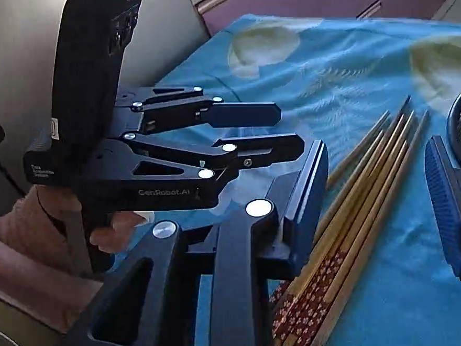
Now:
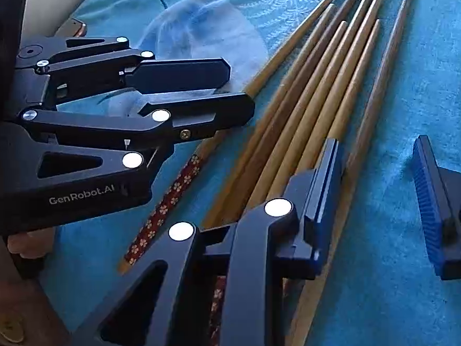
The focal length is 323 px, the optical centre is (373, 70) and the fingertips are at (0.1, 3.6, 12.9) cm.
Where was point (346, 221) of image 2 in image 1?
[364, 267]
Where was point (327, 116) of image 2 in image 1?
[366, 208]
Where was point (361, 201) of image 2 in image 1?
[377, 254]
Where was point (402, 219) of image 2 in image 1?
[408, 268]
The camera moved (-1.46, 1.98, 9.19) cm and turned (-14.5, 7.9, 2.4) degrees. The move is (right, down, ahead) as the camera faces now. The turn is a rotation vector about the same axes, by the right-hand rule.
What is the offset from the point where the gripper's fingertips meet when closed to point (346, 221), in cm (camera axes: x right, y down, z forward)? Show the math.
In image 1: (364, 267)
Lens distortion: too large to triangulate
Estimated depth ≈ 11.5 cm
Right of the camera ≈ -1.1 cm
Down from the camera ≈ 5.9 cm
From the fingertips = (right, down, depth) − fingertips = (-1.1, 5.9, 11.5) − (0.1, 3.6, 12.9) = (-1.2, 2.3, -1.4) cm
Between the fingers? maybe
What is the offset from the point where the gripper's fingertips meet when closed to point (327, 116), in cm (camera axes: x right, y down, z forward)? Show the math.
In image 1: (366, 208)
Lens distortion: small
Without the rotation = (366, 208) rotated by (14.5, -7.9, -2.4) degrees = (327, 121)
Disparity in y = 121 − 116 = 5 px, too small to triangulate
Estimated depth ≈ 14.3 cm
Right of the camera = (x − centre x) × depth / focal length = (327 − 373) × 14.3 / 323 = -2.0 cm
Down from the camera = (y − centre y) × depth / focal length = (116 − 70) × 14.3 / 323 = 2.0 cm
From the fingertips = (right, down, depth) − fingertips = (-2.0, 2.0, 14.3) − (0.1, 3.6, 12.9) = (-2.1, -1.6, 1.4) cm
Between the fingers? no
